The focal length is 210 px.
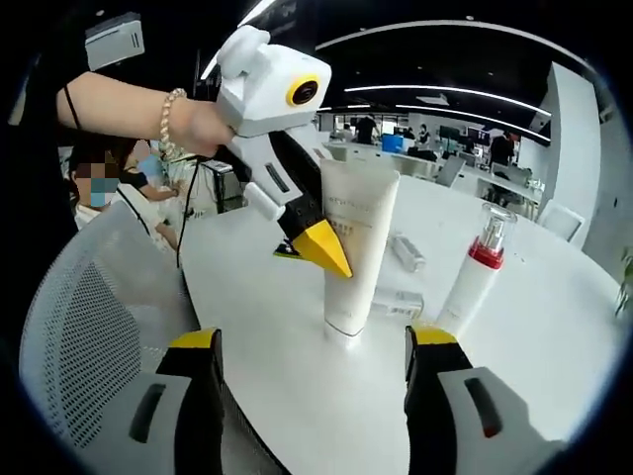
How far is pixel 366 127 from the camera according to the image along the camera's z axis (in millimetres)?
4090

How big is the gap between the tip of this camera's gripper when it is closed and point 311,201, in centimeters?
8.6

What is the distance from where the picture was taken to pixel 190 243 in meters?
0.421

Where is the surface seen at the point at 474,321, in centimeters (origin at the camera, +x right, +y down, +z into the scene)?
(23.0, 11.8, 21.8)

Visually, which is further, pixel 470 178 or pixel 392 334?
pixel 470 178

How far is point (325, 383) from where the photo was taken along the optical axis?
173 millimetres

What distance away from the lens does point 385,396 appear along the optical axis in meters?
0.153

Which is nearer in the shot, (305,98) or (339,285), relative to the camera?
(305,98)

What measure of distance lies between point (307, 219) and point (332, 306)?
3.70 inches

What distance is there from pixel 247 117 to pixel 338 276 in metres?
0.139

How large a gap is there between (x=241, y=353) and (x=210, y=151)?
21.7cm

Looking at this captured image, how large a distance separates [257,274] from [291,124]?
9.69 inches

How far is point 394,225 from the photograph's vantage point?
50.2 centimetres

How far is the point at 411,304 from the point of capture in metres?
0.229

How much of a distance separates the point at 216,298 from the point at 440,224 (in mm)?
565

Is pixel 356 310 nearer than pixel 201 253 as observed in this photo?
Yes

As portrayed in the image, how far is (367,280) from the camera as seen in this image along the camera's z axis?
157 mm

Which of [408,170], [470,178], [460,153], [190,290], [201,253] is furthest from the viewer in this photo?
[460,153]

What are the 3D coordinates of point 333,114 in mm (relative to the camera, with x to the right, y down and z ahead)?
(528, -3275, 4810)

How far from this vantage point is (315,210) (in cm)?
14.9

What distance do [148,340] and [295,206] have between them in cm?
23.7

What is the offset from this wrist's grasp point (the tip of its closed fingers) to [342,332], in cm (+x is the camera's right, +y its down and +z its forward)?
(1.9, 4.4, 7.6)

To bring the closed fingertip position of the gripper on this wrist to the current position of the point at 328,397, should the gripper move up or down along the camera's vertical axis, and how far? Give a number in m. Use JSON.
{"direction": "down", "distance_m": 0.096}

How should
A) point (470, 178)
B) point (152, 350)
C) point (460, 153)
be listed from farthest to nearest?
point (460, 153) > point (470, 178) > point (152, 350)

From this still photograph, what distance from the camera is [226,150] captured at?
0.168 m

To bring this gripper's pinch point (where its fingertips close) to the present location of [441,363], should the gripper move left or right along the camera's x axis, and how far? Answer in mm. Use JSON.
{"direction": "right", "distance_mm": 42}

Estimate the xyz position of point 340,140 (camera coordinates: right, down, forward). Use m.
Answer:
(0.568, -2.079, 4.050)
